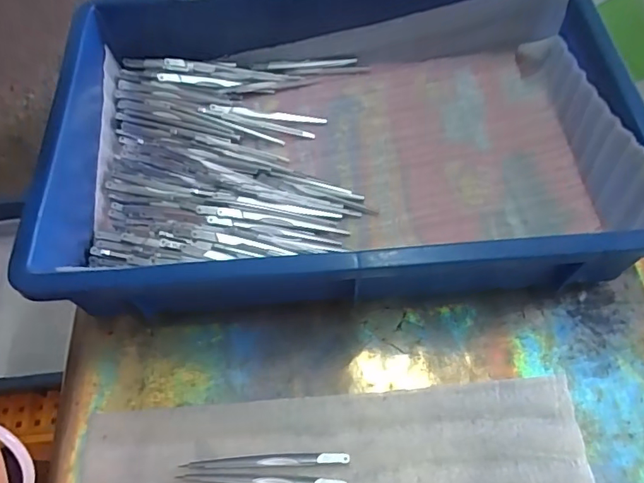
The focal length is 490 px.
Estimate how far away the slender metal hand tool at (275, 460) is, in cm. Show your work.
Edges: (184, 463), (350, 458)
True size parallel to the image plane ≈ 10.7 cm
Apparent size = sqrt((350 - 184)^2 + (463 - 458)^2) = 166 px
Depth = focal length * true size / apparent size = 490 * 10.7 / 166 = 31.6 cm
